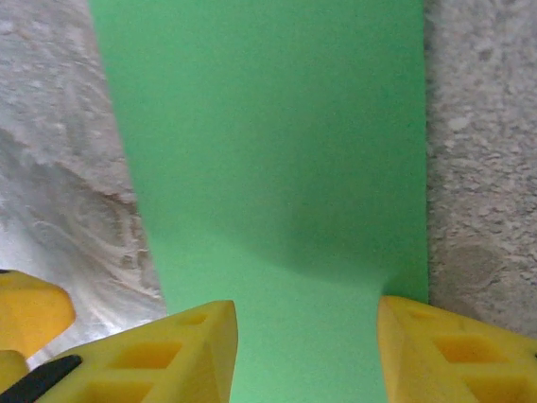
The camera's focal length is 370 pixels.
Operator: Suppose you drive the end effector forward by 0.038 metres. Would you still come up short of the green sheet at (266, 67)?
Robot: nope
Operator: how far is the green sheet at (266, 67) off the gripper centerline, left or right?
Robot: left by 0.010 metres
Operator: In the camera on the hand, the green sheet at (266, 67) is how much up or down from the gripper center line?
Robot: up by 0.057 metres
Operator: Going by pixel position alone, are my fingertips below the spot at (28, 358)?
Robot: nope
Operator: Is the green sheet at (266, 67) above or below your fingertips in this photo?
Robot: above
